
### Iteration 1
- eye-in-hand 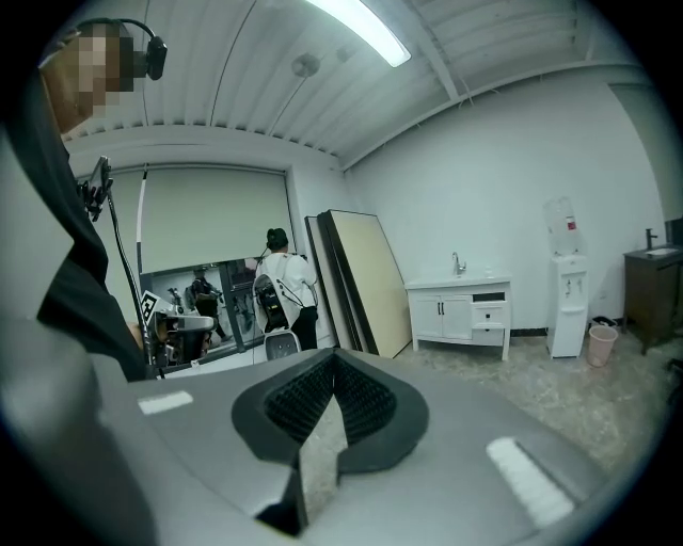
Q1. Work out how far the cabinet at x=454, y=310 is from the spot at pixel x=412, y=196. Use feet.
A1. roughly 4.9 feet


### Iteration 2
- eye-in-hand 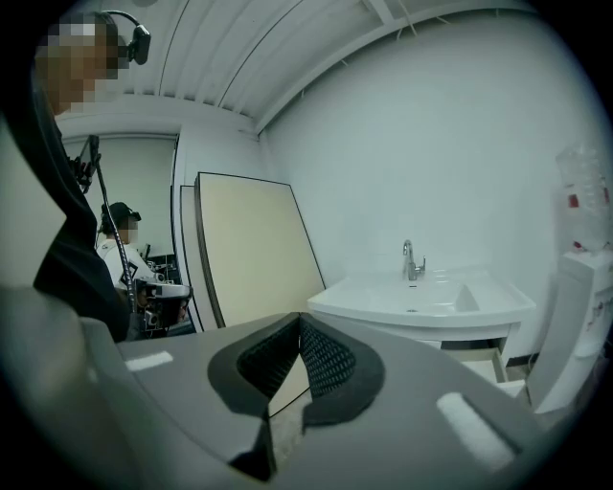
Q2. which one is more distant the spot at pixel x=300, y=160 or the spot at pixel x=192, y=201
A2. the spot at pixel x=300, y=160

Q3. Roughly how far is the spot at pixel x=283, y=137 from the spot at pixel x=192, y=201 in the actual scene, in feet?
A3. roughly 4.1 feet

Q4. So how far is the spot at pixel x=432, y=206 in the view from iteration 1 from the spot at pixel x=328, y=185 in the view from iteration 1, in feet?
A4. roughly 5.1 feet

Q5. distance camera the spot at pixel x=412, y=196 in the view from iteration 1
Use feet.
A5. roughly 6.3 feet

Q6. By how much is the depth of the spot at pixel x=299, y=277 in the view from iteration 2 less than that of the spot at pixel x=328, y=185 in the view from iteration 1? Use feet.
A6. 3.8 feet

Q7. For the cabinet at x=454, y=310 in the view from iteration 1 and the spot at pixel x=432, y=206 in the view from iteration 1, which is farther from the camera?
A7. the spot at pixel x=432, y=206 in the view from iteration 1

